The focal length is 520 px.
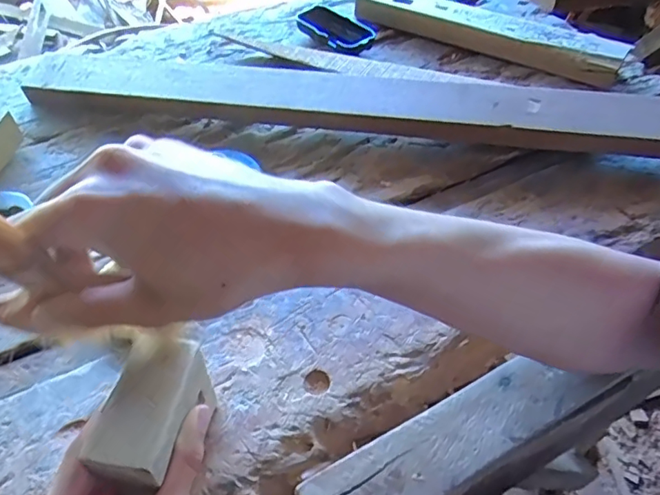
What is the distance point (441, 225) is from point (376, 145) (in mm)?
309

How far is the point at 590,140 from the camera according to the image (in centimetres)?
49.9

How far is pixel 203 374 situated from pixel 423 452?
0.152 m

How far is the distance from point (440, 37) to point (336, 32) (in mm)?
136

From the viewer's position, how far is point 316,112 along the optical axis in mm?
533

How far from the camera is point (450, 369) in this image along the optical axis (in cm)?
40.1

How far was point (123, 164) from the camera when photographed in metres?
0.212

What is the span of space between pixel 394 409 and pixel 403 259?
18.0 cm

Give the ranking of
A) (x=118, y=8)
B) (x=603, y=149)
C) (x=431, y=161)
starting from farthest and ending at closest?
(x=118, y=8)
(x=431, y=161)
(x=603, y=149)

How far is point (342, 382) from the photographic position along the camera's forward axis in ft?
1.238

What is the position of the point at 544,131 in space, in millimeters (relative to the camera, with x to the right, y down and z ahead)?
(203, -110, 502)

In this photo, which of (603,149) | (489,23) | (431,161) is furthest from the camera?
(489,23)

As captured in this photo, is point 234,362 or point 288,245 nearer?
point 288,245

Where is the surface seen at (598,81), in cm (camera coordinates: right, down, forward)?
(31.0, -19.2, 61.4)

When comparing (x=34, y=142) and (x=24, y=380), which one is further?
(x=34, y=142)

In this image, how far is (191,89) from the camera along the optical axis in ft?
1.819

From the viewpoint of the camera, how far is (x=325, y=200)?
0.236 meters

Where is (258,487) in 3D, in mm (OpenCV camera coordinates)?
(-47, 157, 336)

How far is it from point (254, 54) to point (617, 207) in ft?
1.491

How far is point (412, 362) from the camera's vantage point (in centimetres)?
39.2

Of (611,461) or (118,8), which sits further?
(118,8)

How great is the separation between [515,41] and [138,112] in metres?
0.456

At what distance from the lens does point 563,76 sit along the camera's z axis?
0.628 m
